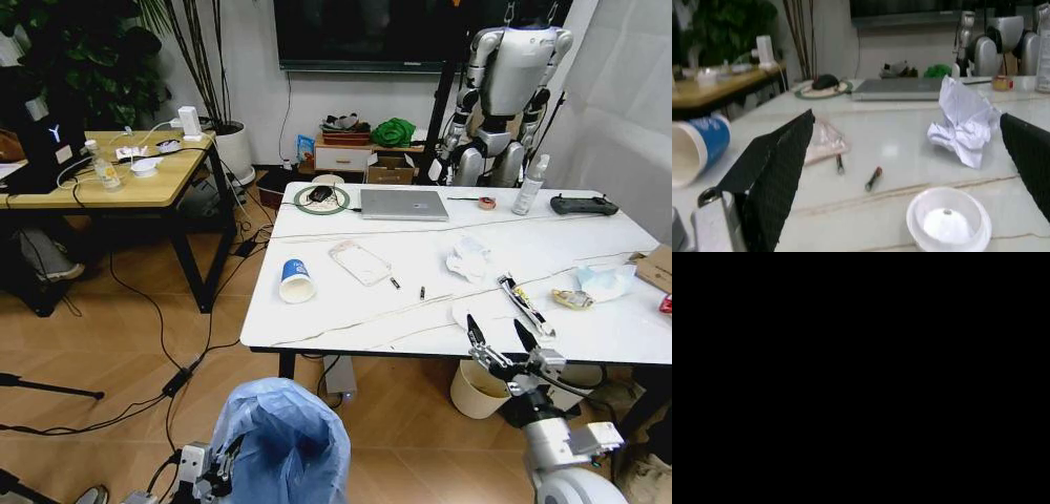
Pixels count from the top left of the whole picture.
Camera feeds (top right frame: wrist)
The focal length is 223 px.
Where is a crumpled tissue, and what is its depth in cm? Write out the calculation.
Location: (964, 121)
Edges: (949, 150), (975, 92)
Span in the image = sqrt((975 - 949)^2 + (150 - 92)^2) = 64 px
True span ≈ 11.9 cm
Depth = focal length * true span / span in the image = 223 * 11.9 / 64 = 41.5 cm
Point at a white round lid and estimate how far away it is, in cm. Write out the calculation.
Location: (949, 223)
Edges: (907, 225), (991, 225)
Span in the image = 991 - 907 = 84 px
True span ≈ 9.5 cm
Depth = focal length * true span / span in the image = 223 * 9.5 / 84 = 25.2 cm
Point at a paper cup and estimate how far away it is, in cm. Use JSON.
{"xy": [694, 148], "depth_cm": 38.9}
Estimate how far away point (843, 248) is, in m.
0.250
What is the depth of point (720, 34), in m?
2.159
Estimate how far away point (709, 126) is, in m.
0.412
